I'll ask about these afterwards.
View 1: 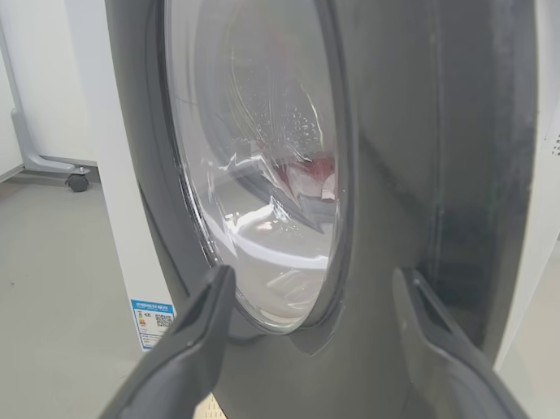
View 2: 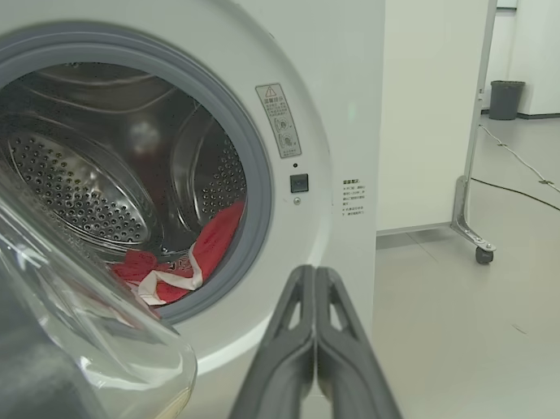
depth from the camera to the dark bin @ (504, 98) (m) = 3.105
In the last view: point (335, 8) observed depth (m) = 0.377
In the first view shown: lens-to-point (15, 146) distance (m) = 1.213
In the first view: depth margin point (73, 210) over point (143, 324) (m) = 0.538
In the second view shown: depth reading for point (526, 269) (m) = 1.100
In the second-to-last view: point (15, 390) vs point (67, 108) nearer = point (15, 390)
